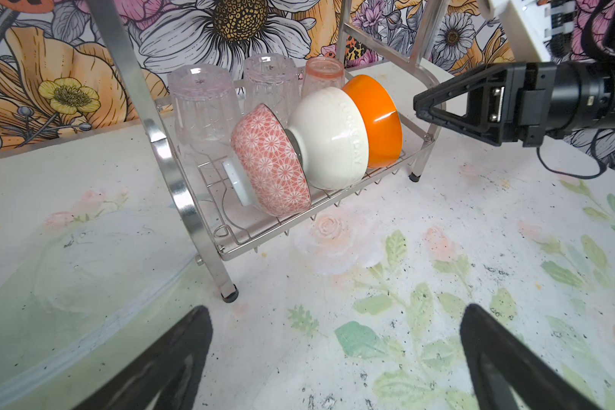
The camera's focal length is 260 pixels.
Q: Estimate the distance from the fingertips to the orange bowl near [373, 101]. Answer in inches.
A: 9.3 in.
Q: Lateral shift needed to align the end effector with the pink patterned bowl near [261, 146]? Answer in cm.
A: Left 6.4 cm.
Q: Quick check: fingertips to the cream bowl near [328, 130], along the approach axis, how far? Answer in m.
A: 0.187 m.
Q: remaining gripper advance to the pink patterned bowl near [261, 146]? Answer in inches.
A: 5.9 in.
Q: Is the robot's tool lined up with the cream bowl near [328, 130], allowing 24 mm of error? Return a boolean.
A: True
